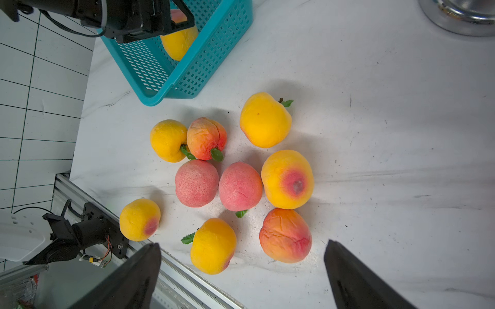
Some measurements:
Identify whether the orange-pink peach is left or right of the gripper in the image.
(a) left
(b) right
b

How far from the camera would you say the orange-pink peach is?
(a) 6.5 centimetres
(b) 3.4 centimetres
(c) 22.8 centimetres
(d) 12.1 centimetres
c

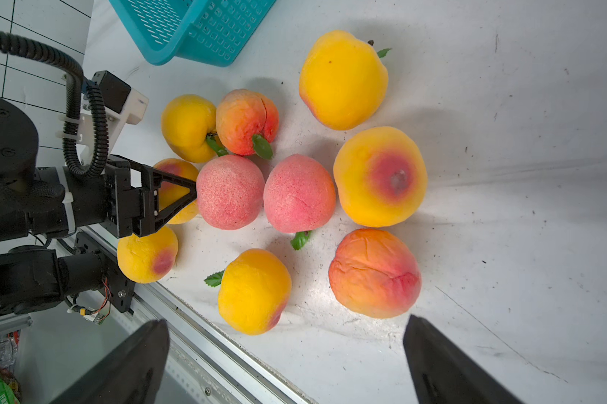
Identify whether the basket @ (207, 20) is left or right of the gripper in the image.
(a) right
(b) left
b

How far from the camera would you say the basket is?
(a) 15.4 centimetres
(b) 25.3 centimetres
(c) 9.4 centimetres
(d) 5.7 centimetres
b

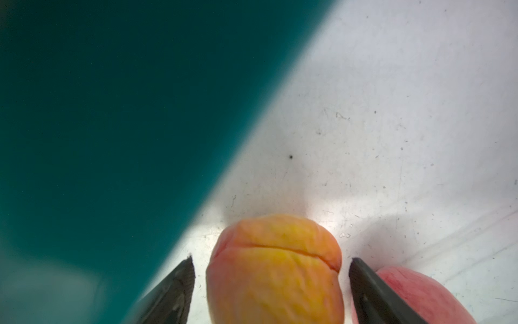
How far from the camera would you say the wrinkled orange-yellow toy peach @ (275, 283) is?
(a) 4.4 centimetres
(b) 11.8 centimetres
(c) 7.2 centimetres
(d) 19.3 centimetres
c

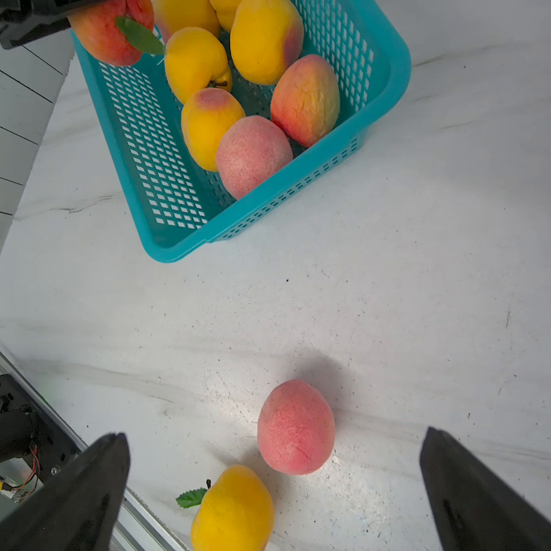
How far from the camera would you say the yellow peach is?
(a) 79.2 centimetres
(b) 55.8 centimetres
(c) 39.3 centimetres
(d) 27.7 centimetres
d

